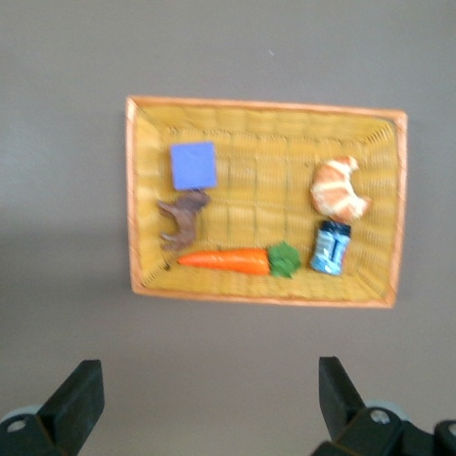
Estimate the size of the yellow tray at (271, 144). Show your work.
Actual size ~ 39.9 cm
Edges: (127, 195), (404, 210)
Size in the image = sqrt((404 - 127)**2 + (210 - 195)**2) = 277 px
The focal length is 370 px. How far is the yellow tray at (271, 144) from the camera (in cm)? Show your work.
Depth = focal length * actual size / size in the image = 370 * 39.9 / 277 = 53.3 cm
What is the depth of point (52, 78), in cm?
56.8
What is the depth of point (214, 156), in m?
0.517
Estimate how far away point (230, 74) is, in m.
0.566
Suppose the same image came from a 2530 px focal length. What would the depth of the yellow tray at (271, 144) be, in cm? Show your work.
Depth = focal length * actual size / size in the image = 2530 * 39.9 / 277 = 364.4 cm
